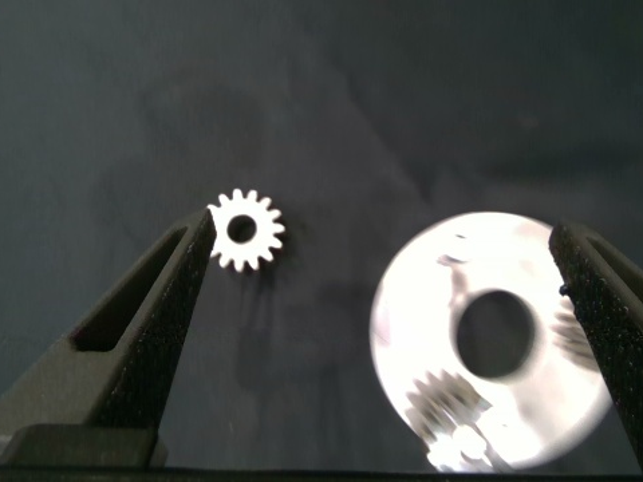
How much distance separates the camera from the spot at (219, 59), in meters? 0.264
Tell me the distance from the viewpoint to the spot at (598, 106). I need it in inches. 10.4
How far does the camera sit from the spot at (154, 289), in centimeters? 9.2
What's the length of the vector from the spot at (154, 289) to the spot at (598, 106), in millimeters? 287
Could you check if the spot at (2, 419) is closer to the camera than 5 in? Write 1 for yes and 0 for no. 1
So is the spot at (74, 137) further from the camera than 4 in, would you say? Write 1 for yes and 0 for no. 1
